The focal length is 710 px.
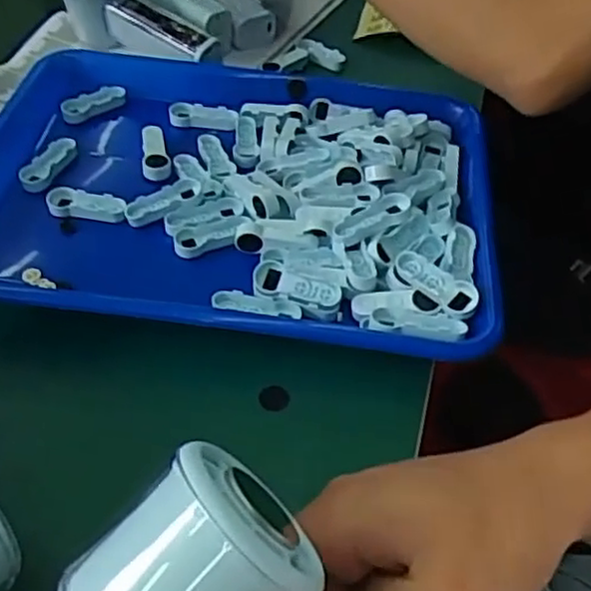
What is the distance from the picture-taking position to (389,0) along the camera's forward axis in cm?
46.8

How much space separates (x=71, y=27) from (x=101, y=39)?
36 millimetres

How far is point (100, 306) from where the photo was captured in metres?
0.368

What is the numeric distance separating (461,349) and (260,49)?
359mm

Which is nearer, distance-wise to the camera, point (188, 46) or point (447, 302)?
point (447, 302)

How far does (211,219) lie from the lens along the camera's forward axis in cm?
44.3

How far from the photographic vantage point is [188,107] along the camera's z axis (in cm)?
51.3

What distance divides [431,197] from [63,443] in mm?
268

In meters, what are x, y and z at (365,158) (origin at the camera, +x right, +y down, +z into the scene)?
(0.048, -0.093, 0.482)

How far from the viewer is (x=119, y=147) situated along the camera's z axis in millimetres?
489

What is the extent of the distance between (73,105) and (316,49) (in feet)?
0.704

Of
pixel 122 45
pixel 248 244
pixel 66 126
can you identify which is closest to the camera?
pixel 248 244

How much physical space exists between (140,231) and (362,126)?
174 mm

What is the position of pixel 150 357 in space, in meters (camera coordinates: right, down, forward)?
(-0.082, 0.035, 0.402)

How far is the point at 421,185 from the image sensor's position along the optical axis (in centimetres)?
46.3

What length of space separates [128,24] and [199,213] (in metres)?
0.202

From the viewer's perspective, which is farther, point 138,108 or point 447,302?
point 138,108

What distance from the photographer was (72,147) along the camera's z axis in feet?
1.553

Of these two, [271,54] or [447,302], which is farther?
[271,54]

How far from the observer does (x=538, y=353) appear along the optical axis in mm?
767

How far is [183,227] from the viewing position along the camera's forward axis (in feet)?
1.426

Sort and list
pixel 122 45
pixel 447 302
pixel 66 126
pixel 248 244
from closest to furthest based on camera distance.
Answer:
pixel 447 302, pixel 248 244, pixel 66 126, pixel 122 45

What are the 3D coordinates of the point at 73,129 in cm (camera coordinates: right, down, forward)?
(-15.6, -11.6, 49.2)
